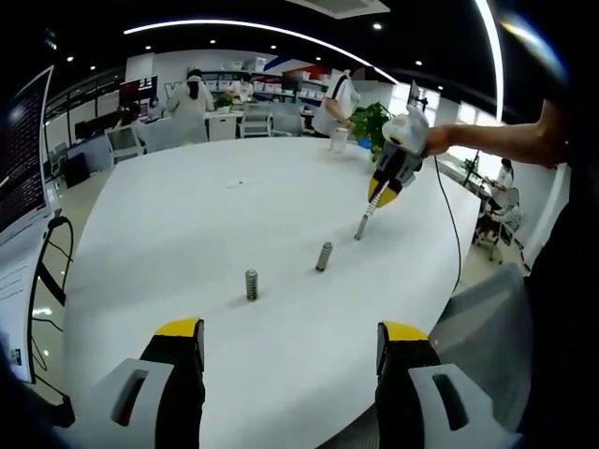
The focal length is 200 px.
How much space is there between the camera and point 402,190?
733 millimetres

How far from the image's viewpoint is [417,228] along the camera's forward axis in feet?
1.646

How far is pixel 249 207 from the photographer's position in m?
0.460

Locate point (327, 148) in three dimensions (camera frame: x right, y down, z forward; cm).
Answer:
(19.6, -50.7, 109.6)

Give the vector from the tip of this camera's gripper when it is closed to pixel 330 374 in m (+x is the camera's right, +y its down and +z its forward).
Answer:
(0.041, 0.114, 0.079)

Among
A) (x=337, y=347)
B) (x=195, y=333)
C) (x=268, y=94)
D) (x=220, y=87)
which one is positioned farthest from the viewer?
(x=268, y=94)

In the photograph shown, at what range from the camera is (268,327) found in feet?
0.783

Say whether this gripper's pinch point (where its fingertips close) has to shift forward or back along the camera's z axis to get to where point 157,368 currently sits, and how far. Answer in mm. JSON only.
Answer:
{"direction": "back", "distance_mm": 64}

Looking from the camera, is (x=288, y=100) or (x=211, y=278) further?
(x=288, y=100)

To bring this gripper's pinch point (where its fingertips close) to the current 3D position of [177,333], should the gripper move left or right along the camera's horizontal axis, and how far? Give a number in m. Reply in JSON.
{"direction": "left", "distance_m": 0.064}

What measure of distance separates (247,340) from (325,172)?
648mm

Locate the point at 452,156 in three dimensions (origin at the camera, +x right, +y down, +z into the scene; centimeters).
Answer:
(407.5, -197.0, 360.1)

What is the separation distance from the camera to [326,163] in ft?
2.728

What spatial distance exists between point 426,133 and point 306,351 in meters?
0.372

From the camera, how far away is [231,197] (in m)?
0.485

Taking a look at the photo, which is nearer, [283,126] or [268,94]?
[283,126]

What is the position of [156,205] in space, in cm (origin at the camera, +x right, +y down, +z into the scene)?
(-35.5, -7.2, 42.0)

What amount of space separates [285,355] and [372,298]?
0.168 meters

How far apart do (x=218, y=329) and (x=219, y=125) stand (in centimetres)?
296.1

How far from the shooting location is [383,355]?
0.078m

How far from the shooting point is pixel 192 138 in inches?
42.11

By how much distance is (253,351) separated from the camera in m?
0.209

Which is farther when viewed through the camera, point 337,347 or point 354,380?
point 337,347

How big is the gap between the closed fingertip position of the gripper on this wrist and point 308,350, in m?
0.138

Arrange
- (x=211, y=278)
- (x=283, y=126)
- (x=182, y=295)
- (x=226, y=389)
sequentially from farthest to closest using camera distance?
(x=283, y=126), (x=211, y=278), (x=182, y=295), (x=226, y=389)

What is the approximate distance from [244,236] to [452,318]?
1.501 feet
